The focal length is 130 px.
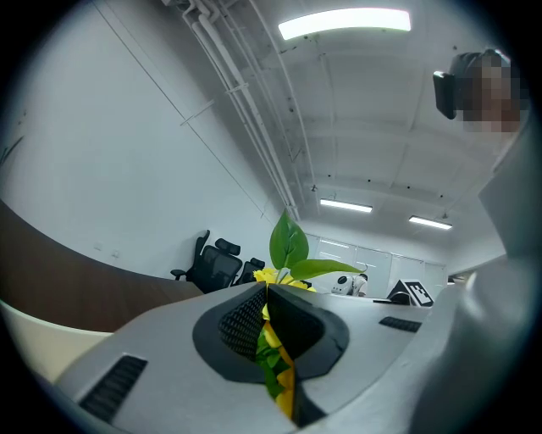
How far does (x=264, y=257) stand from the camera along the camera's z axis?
11.541 feet

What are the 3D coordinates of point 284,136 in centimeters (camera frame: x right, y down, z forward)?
(26.5, -150.9, 215.8)

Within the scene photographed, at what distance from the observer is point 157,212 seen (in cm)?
119.9

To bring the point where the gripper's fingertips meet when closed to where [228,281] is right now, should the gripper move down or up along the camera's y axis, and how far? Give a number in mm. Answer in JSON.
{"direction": "down", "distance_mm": 681}

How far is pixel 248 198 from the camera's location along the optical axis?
8.461 feet

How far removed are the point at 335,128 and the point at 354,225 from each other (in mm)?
2703

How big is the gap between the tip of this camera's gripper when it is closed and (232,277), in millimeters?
1484

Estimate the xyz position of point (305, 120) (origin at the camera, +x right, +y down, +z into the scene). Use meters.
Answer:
(0.711, -1.949, 2.173)

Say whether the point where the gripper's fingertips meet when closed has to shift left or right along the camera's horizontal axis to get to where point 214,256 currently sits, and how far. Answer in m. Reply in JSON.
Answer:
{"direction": "left", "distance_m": 0.682}

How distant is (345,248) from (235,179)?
129.78 inches

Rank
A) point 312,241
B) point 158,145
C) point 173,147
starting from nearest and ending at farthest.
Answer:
point 158,145, point 173,147, point 312,241

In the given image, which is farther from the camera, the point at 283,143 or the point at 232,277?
the point at 283,143

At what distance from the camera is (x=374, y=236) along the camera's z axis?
10.026 ft

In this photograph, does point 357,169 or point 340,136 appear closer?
point 340,136

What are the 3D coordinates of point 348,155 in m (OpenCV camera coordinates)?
(1.743, -1.377, 2.423)

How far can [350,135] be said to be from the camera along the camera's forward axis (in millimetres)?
2018

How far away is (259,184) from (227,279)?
207.1 cm

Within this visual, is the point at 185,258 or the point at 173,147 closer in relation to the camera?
the point at 173,147

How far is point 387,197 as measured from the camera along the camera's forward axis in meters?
2.510

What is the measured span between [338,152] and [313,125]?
818mm

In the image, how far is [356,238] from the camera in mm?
3220

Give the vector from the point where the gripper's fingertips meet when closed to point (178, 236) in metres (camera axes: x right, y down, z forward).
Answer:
(-1.218, 0.204, 1.362)

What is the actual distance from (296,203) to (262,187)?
1.692 metres

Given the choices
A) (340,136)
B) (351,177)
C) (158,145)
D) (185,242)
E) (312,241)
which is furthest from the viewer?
(312,241)

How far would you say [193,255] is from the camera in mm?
1699

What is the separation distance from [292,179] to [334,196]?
131.0 centimetres

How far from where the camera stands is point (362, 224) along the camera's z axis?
3.328 meters
